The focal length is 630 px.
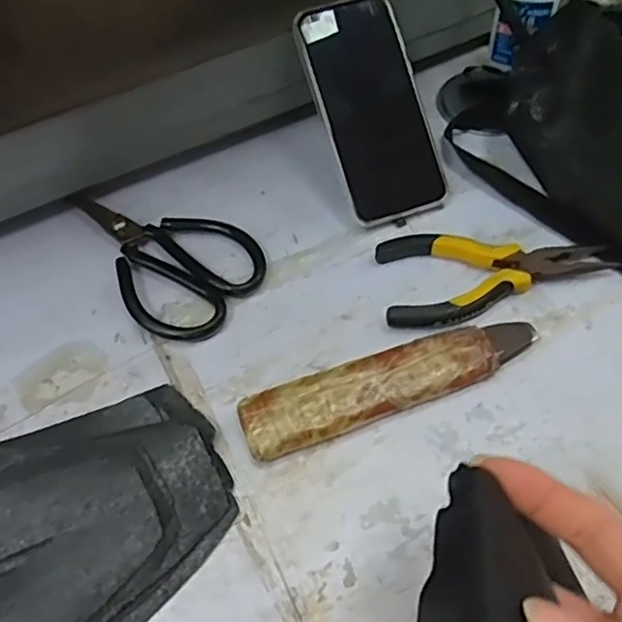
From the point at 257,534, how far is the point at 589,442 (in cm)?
19.6

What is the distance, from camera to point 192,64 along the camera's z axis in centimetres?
45.8

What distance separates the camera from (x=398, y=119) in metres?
0.469

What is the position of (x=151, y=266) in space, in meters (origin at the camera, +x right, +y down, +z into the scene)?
(-0.116, -0.032, 0.452)

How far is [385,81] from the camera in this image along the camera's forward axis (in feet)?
1.532

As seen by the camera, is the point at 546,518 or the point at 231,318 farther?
the point at 231,318

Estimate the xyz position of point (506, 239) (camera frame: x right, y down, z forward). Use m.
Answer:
(0.143, -0.052, 0.463)

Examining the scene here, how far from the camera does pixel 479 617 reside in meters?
0.205

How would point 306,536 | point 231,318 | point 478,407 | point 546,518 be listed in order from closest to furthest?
1. point 546,518
2. point 306,536
3. point 478,407
4. point 231,318

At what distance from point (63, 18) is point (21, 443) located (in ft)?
1.098

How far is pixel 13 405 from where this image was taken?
402 mm

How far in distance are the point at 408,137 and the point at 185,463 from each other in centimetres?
28.3

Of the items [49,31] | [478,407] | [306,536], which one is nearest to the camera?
[306,536]

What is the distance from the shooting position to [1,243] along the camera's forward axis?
0.481 metres

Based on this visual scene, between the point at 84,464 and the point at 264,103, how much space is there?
0.961 feet

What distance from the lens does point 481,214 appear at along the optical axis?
0.471 metres

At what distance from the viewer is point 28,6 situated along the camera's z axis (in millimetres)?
506

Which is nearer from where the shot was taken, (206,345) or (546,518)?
(546,518)

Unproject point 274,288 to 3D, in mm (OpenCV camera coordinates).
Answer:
(-26, -16, 445)

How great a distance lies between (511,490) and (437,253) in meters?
0.215

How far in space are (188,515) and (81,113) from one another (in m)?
0.283

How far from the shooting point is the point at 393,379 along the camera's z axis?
384 mm
